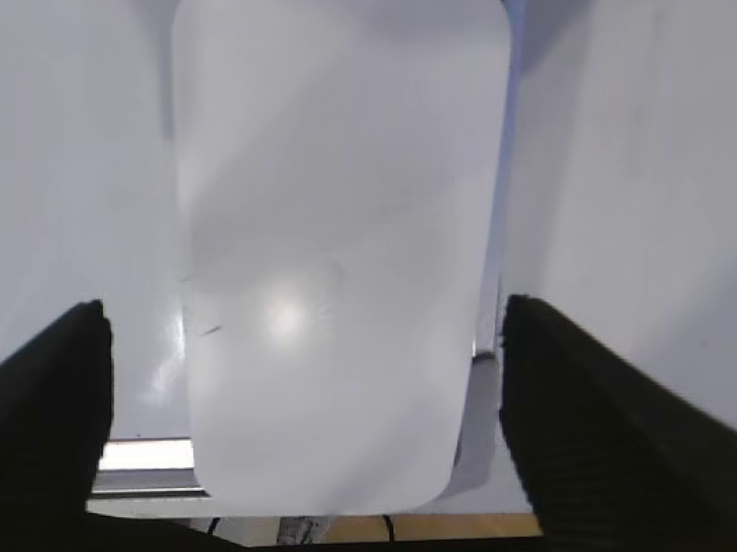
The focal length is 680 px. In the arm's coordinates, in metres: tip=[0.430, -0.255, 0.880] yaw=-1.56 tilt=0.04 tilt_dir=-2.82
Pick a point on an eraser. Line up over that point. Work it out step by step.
Eraser: at (335, 225)
Where the gripper would land: (301, 285)
Gap right in the image ≈ 0.007 m
Gap up in the image ≈ 0.013 m
Image right, in the arm's axes = (cos(yaw), sin(yaw)) = (cos(-1.56), sin(-1.56)) = (0.011, -1.000)
Image up, in the arm's axes = (-sin(yaw), cos(yaw)) = (1.000, 0.011)
Move = gap right * image right + gap up * image up = 0.007 * (0.011, -1.000) + 0.013 * (1.000, 0.011) = (0.013, -0.007) m
Goal = tip + move = (0.430, -0.255) + (0.013, -0.007) = (0.443, -0.262) m
Length of the move = sqrt(0.013^2 + (-0.007)^2) = 0.015 m
Lined up before moving (within 0.02 m)? 0.015 < 0.02, so yes
